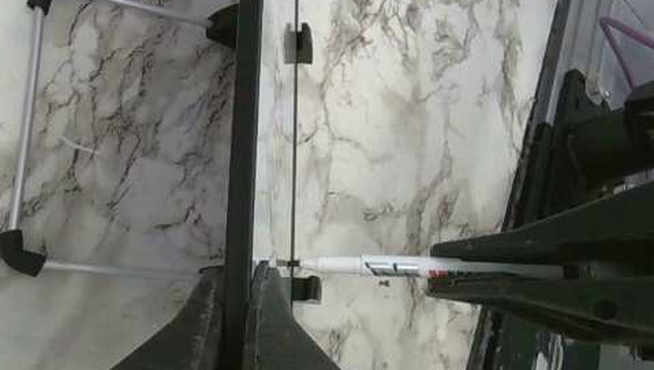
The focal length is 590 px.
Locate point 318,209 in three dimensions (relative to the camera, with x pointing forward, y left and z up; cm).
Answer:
(38.5, 0.7, -1.6)

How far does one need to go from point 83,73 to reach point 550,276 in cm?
25.2

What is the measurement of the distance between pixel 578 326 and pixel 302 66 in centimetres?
24.2

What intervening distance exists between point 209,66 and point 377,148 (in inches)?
5.49

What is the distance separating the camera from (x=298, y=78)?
0.406m

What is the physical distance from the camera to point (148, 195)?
312 millimetres

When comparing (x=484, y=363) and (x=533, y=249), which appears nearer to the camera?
(x=533, y=249)

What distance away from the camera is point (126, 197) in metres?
0.303

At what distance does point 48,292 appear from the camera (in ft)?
0.873

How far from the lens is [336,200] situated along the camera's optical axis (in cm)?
39.7

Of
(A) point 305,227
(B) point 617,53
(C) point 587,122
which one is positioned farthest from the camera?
(B) point 617,53

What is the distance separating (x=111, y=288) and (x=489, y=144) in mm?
354

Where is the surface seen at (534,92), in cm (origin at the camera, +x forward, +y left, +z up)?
(59.3, -19.7, 8.9)

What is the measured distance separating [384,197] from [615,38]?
454mm

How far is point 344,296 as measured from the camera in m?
0.379

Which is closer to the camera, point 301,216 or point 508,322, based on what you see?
point 301,216

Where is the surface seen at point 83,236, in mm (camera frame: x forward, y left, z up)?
(284, 122, -26)

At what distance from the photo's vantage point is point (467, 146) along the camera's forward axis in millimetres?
503

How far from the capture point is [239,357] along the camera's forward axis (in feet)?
0.297

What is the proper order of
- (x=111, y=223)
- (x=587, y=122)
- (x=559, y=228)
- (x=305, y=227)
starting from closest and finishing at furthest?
1. (x=559, y=228)
2. (x=111, y=223)
3. (x=305, y=227)
4. (x=587, y=122)

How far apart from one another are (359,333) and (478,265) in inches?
4.98

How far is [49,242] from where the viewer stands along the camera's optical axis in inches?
10.74

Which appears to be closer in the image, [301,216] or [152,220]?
[152,220]
